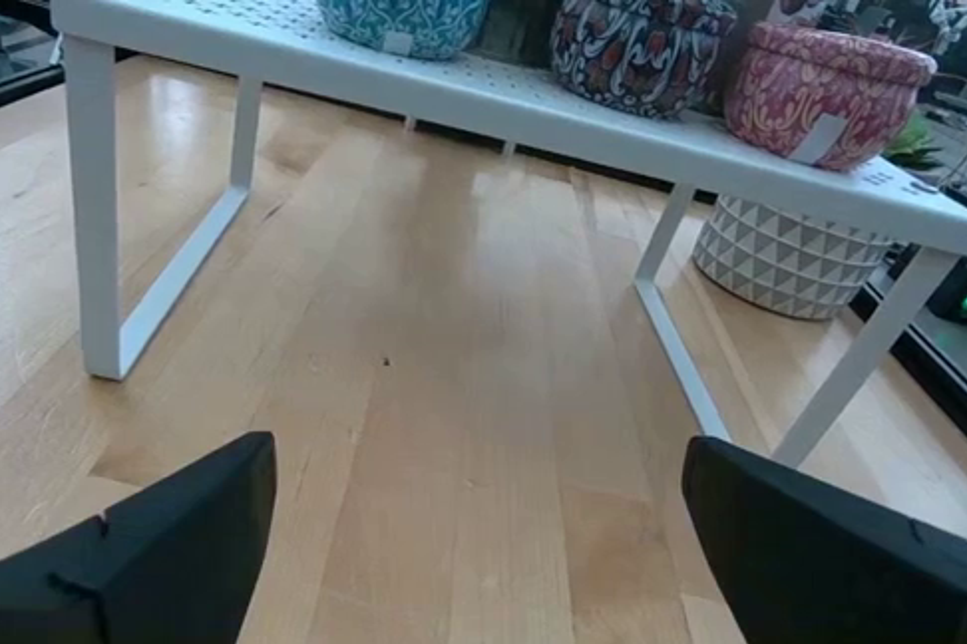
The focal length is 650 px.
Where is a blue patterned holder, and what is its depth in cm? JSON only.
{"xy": [400, 32], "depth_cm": 21.1}
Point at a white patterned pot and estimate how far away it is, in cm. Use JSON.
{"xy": [794, 261], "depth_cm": 48.0}
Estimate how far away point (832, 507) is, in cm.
7.7
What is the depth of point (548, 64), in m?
0.26
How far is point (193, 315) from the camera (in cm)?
33.5
